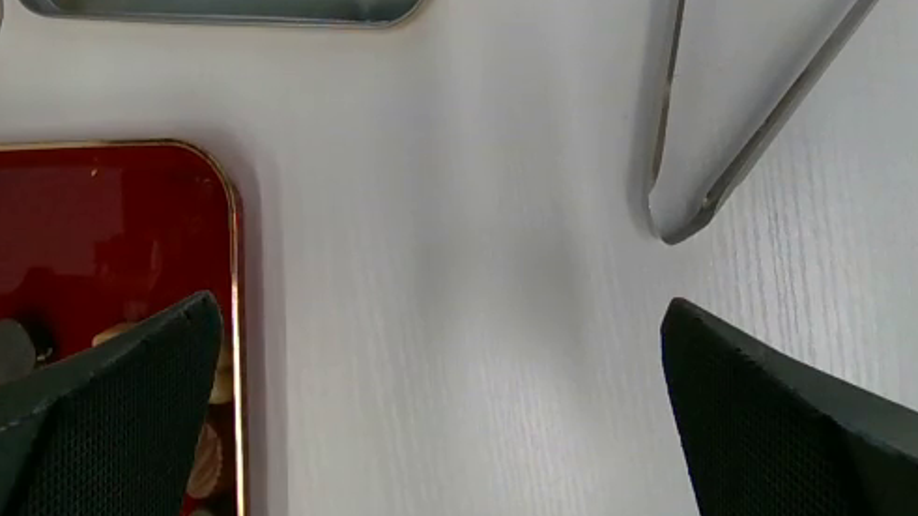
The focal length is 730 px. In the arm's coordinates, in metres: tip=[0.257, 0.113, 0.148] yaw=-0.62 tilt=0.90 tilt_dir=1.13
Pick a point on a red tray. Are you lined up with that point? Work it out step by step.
Red tray: at (81, 238)
Where the gripper would land, going straight down: (522, 277)
Gap right in the picture ~ -0.191 m
Gap up in the picture ~ 0.015 m
Picture right, in the arm's axes = (cos(yaw), sin(yaw)) = (cos(-0.62), sin(-0.62)) = (0.814, -0.581)
Picture up, in the arm's axes = (-sin(yaw), cos(yaw)) = (0.581, 0.814)
Move = gap right * picture right + gap up * picture up = -0.191 * (0.814, -0.581) + 0.015 * (0.581, 0.814) = (-0.147, 0.123) m
Goal = tip + move = (0.257, 0.113) + (-0.147, 0.123) = (0.110, 0.236) m
Length of the move = sqrt((-0.147)**2 + 0.123**2) = 0.192 m
Lined up (within 0.02 m)? 0.192 >= 0.02, so no
